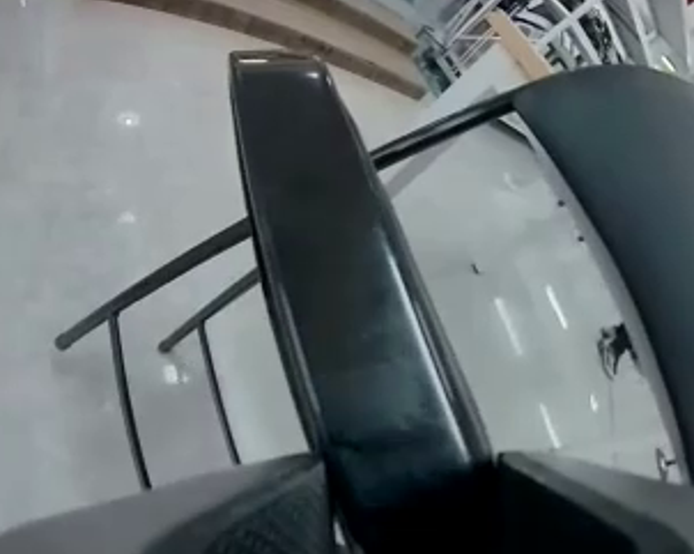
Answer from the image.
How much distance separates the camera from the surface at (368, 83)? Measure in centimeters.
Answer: 169.2 centimeters
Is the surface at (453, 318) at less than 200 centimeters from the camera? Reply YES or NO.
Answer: YES
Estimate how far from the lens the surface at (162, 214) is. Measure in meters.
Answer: 0.811 meters
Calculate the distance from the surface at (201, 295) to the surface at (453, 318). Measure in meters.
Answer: 0.861 meters
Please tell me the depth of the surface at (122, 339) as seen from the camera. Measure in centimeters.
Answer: 65.3 centimeters
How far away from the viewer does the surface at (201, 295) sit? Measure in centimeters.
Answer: 77.9 centimeters
